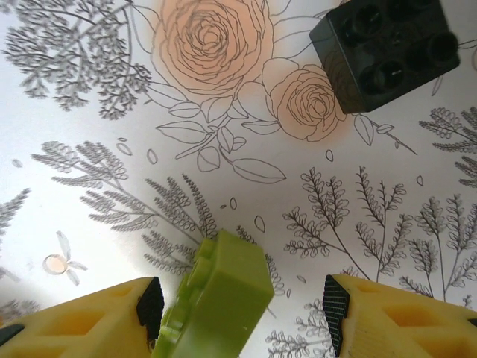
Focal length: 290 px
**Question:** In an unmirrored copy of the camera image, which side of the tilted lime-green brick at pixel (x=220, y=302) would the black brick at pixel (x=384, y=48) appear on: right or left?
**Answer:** right

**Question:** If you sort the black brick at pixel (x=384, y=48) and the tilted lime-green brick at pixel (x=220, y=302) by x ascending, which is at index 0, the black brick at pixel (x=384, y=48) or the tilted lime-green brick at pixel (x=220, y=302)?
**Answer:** the tilted lime-green brick

